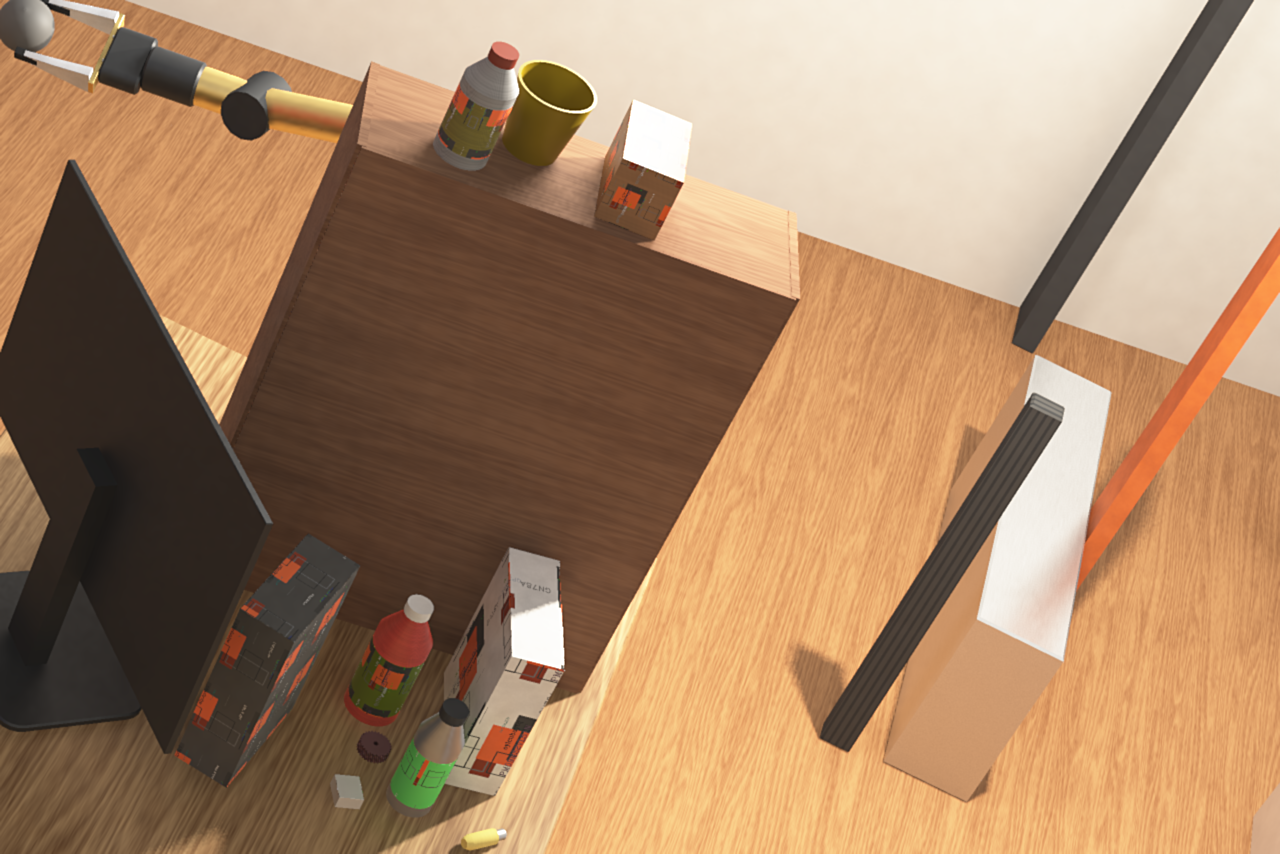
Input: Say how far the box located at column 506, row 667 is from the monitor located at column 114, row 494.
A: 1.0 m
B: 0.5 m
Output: B
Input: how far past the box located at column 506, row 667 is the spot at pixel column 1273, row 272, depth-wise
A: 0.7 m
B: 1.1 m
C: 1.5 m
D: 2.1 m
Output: C
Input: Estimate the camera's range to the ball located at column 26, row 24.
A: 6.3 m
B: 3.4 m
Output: B
